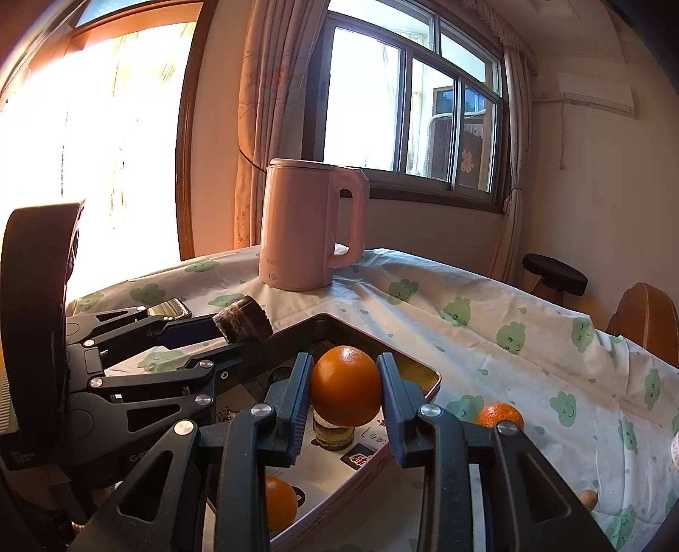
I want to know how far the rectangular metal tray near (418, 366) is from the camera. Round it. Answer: 0.22 metres.
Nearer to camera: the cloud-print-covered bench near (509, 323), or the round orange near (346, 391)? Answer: The round orange.
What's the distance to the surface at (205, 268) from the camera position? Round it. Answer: 0.42 metres.
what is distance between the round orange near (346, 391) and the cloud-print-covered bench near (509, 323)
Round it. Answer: 0.32 metres.
